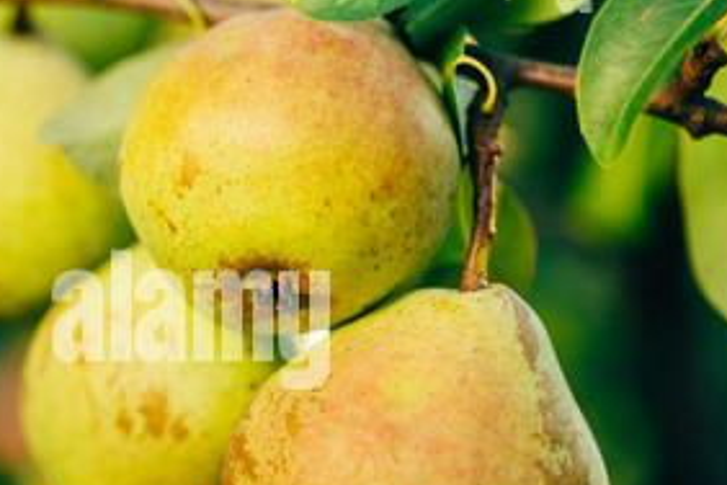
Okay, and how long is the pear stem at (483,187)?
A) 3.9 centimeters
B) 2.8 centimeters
A
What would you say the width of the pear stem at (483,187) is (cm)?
0.4 centimeters.
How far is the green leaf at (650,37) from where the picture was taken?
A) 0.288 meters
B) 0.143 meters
A
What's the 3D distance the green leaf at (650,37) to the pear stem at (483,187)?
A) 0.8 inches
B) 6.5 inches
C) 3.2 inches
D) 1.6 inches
D
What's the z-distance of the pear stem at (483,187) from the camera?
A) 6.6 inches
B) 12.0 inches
B
